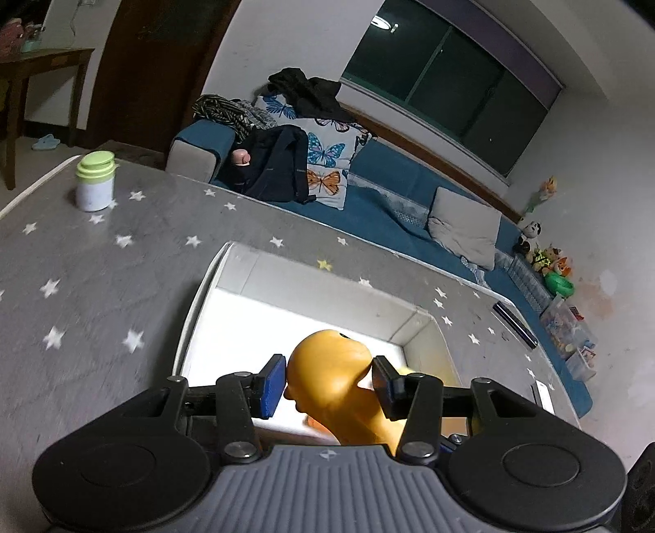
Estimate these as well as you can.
[request] How far does the camera sit from the point at (190, 352)?
[reply] 0.20 m
[request] From this vantage point, how far off is the point at (437, 224)?
[reply] 1.98 m
[request] Which is at a greater distance from the camera, the point at (132, 129) or the point at (271, 148)?
[reply] the point at (132, 129)
[request] what depth is the point at (161, 155) at
[reply] 1.83 m
[request] What's the as-the-crow-flies distance from the point at (271, 148) to the point at (437, 224)?
[reply] 1.30 m
[request] What's the depth to the point at (556, 318)?
[reply] 1.68 m
[request] Report the point-to-point distance between the point at (190, 352) and the point at (161, 155).
[reply] 2.23 m
[request] Distance of the point at (448, 134) from the lens?
[reply] 2.40 m
